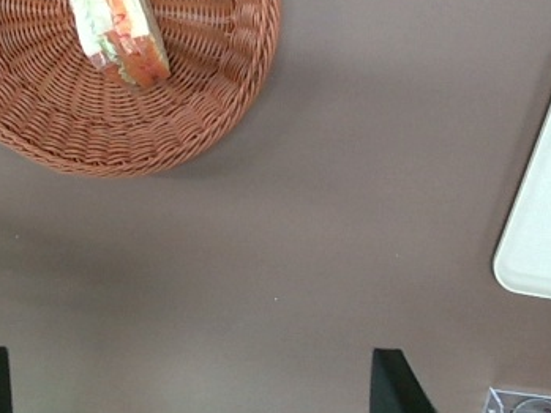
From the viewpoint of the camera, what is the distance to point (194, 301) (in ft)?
2.150

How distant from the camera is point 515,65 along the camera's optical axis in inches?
21.90

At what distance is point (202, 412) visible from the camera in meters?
0.715

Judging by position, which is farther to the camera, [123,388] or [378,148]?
[123,388]

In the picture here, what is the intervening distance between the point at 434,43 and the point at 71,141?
33.8 cm

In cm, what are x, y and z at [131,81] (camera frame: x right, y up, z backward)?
(-12.0, 10.5, -50.0)

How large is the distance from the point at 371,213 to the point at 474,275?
12.9cm

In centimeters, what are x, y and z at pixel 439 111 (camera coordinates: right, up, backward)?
(15.2, 8.9, -57.3)

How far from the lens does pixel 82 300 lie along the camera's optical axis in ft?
2.142

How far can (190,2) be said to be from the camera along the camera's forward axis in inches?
20.26

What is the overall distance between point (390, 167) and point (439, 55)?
114mm

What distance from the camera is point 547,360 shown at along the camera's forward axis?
69.1cm

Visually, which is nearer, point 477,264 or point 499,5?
point 499,5

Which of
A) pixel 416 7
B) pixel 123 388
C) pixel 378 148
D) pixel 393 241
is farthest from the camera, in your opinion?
pixel 123 388

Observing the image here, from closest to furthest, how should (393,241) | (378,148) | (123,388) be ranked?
(378,148), (393,241), (123,388)

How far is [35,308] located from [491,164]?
1.617 feet

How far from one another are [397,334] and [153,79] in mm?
377

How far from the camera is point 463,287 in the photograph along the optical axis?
2.138 ft

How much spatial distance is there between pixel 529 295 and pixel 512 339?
0.056 m

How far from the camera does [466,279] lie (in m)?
0.648

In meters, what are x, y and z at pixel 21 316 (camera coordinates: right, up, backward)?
(-0.277, -0.119, -0.660)

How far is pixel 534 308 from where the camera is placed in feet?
2.174

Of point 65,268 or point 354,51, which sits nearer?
point 354,51
